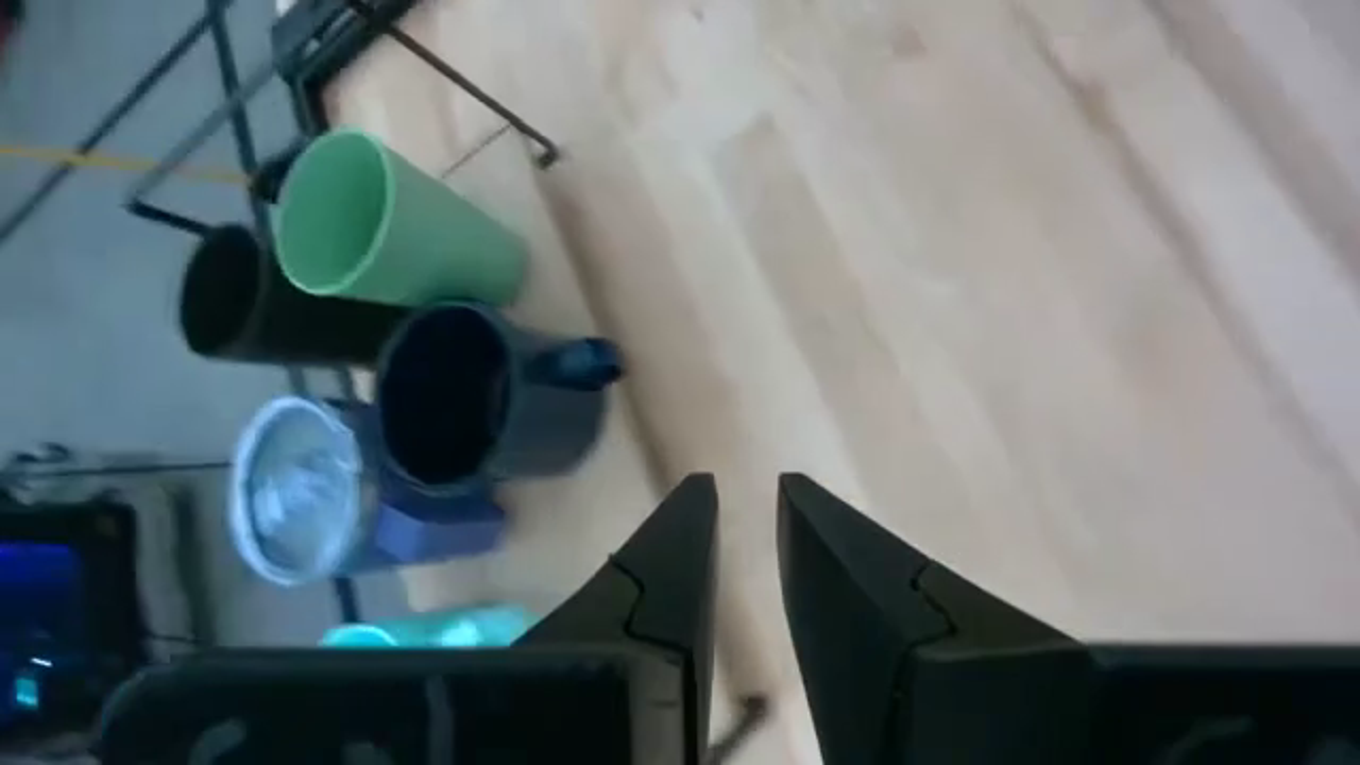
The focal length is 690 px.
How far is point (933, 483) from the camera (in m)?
0.362
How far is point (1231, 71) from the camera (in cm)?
32.2
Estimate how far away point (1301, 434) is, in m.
0.297
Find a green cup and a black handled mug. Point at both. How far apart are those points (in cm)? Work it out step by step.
Green cup: at (389, 243), depth ≈ 33.0 cm
Black handled mug: at (494, 385), depth ≈ 38.2 cm
Offset in the image plane ≈ 7.7 cm
Depth offset = 38.2 - 33.0 = 5.2 cm
Distance = √(offset in the image plane² + depth offset²) = √(7.7² + 5.2²) = 9.3 cm
